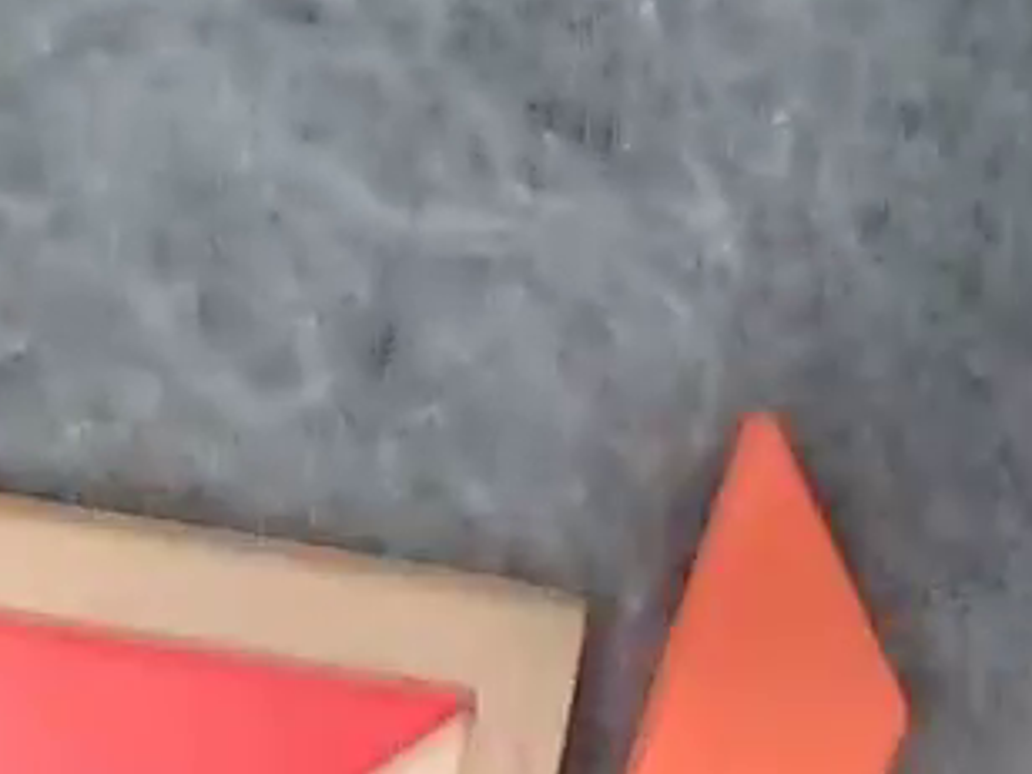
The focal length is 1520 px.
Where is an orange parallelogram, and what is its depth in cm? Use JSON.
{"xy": [768, 661], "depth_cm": 16.2}
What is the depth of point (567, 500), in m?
0.161
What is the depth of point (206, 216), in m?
0.154
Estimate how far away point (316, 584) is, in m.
0.156
